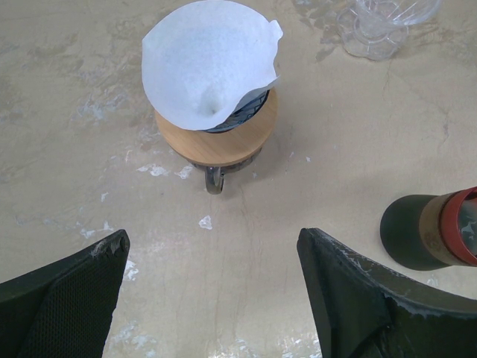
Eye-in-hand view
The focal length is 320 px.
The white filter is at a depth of 0.272 metres.
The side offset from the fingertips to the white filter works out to 0.014 metres to the left.
